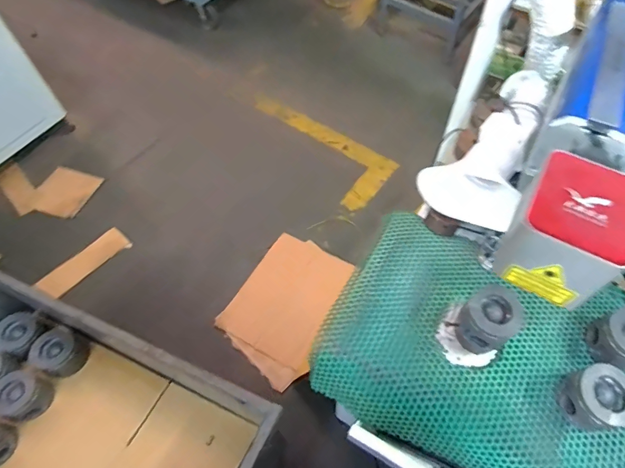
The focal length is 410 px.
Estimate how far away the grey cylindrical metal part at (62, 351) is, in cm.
94.9
